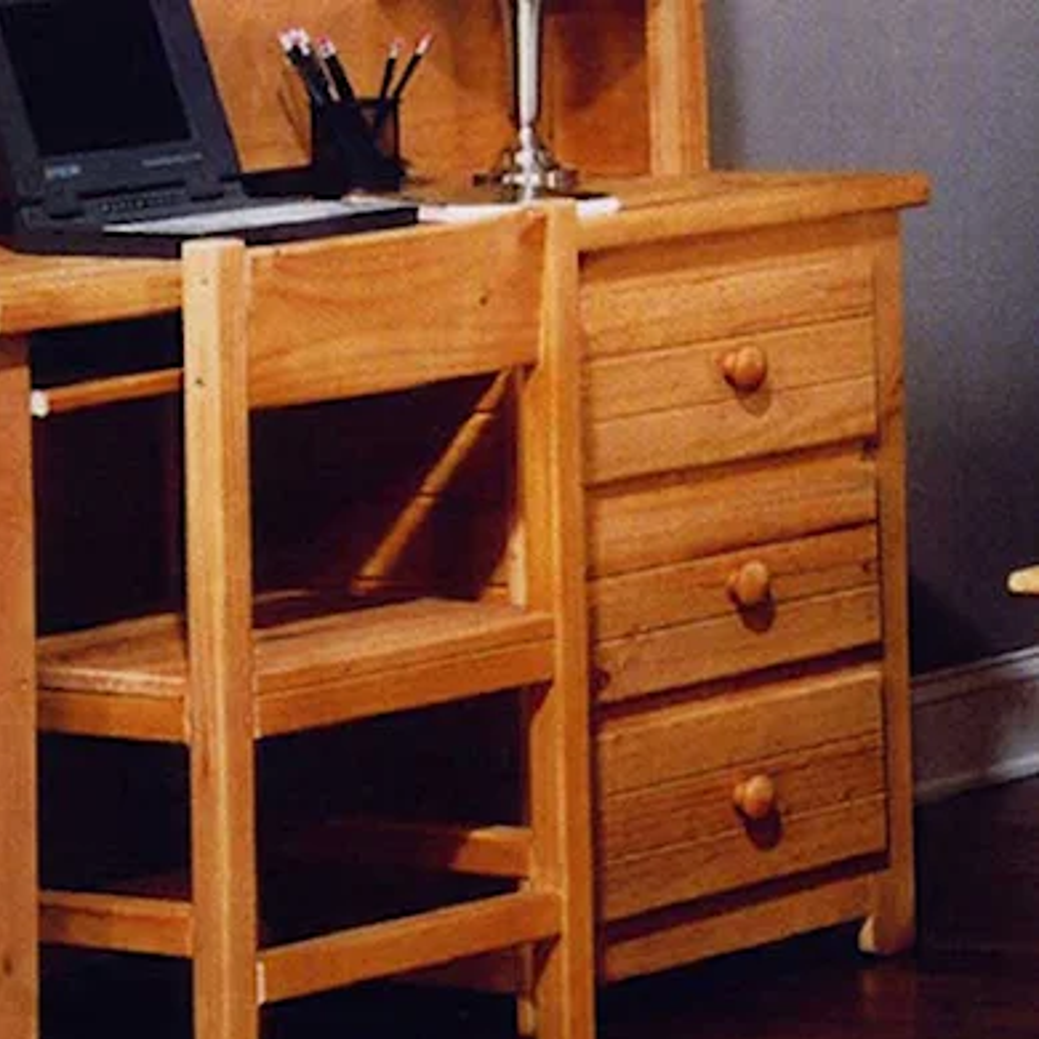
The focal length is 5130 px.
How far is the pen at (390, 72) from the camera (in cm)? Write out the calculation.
Opposite edges: (395, 41), (382, 104)
True size across the line of sight ≈ 6.4 cm
Size in the image = sqrt((395 - 382)^2 + (104 - 41)^2) = 64 px
Depth = focal length * true size / size in the image = 5130 * 6.4 / 64 = 513.0 cm
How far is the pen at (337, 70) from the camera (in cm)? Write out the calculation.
Opposite edges: (323, 38), (349, 103)
True size across the line of sight ≈ 6.7 cm
Size in the image = sqrt((349 - 323)^2 + (103 - 38)^2) = 70 px
Depth = focal length * true size / size in the image = 5130 * 6.7 / 70 = 491.0 cm
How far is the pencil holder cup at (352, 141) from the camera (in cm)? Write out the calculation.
Opposite edges: (310, 161), (404, 162)
True size across the line of sight ≈ 9.1 cm
Size in the image = sqrt((404 - 310)^2 + (162 - 161)^2) = 94 px
Depth = focal length * true size / size in the image = 5130 * 9.1 / 94 = 496.6 cm
